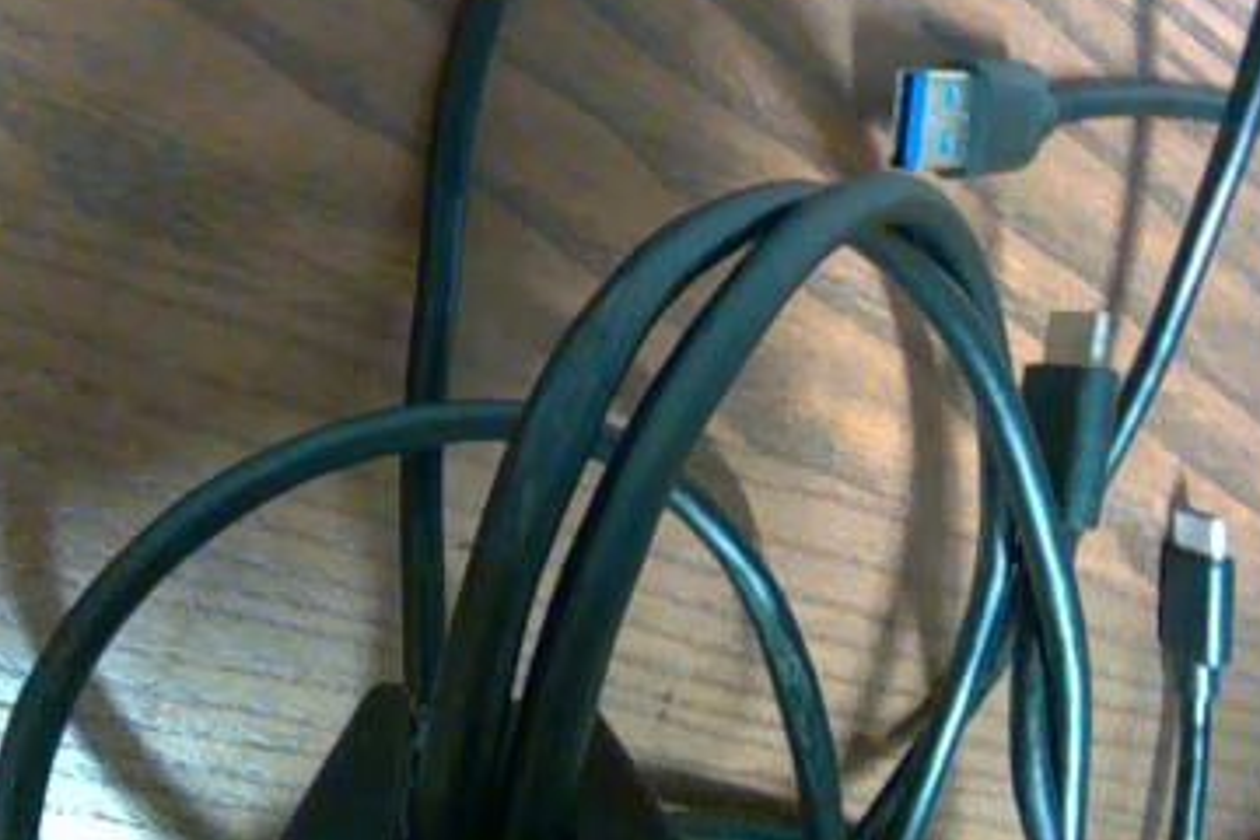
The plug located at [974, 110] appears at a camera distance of 6 inches.
